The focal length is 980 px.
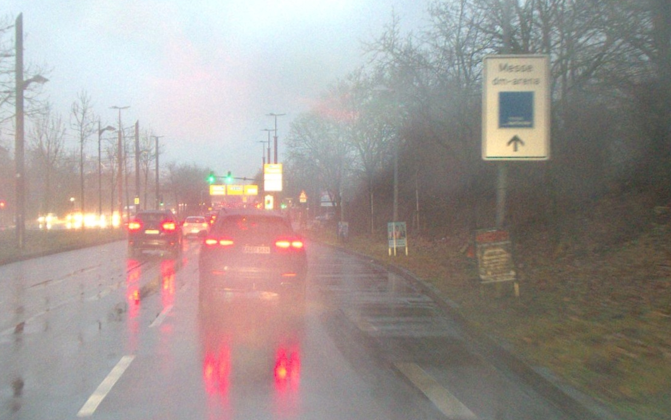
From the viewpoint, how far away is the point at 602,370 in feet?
30.4

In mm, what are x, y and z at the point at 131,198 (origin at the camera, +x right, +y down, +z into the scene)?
(-16032, -827, 76058)

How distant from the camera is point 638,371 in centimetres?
877

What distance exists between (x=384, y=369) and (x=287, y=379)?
1868 millimetres

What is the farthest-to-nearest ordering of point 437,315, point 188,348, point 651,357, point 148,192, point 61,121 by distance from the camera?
point 148,192, point 61,121, point 437,315, point 188,348, point 651,357

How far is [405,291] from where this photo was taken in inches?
664

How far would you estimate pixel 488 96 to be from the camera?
1693cm

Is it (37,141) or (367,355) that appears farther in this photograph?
(37,141)

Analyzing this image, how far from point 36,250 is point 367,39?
2095 centimetres

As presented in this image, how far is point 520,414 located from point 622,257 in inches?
175

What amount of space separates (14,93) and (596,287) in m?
21.0

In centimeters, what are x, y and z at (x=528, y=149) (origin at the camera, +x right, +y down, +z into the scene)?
(327, -99, 1689)

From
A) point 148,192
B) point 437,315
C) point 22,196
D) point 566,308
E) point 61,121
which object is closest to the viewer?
point 566,308

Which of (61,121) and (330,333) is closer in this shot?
(330,333)

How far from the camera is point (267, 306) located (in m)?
15.9

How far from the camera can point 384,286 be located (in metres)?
17.0

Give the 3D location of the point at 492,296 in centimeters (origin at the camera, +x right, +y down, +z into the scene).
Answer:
(267, 141, 1698)

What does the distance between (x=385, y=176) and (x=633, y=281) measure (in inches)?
172

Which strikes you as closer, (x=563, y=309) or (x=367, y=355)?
(x=563, y=309)

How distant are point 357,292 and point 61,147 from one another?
28420 millimetres

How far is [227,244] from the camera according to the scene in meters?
15.9

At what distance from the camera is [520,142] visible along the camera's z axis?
16887mm

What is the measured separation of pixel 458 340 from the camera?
1690 cm
